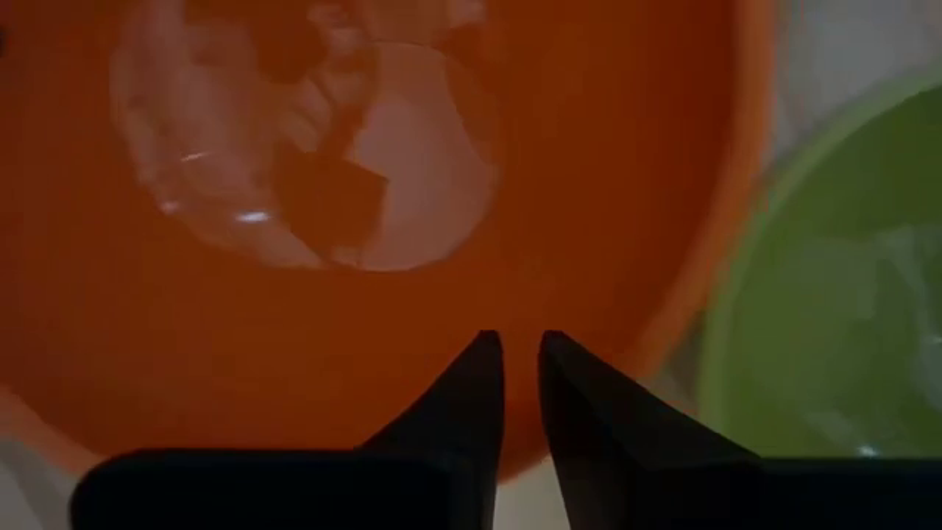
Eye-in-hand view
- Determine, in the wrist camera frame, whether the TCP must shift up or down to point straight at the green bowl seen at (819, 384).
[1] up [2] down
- [2] down
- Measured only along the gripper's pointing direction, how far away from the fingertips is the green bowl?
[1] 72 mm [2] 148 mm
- [1] 72 mm
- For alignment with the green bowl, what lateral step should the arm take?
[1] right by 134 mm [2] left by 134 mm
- [1] right by 134 mm
